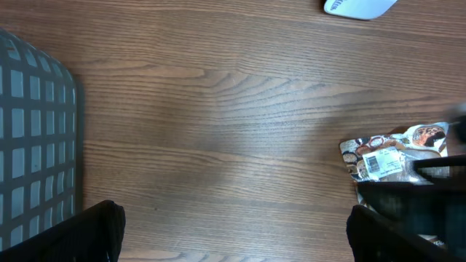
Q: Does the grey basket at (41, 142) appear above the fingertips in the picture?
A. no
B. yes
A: B.
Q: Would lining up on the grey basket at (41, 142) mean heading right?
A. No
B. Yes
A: A.
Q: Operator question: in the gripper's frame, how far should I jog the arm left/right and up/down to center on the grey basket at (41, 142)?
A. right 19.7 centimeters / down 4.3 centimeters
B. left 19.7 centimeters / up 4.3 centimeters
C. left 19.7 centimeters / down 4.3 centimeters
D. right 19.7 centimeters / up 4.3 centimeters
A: C.
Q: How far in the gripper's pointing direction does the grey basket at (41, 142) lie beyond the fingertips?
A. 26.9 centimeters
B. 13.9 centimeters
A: B.
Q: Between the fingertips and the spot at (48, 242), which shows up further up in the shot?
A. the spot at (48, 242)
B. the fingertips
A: B.
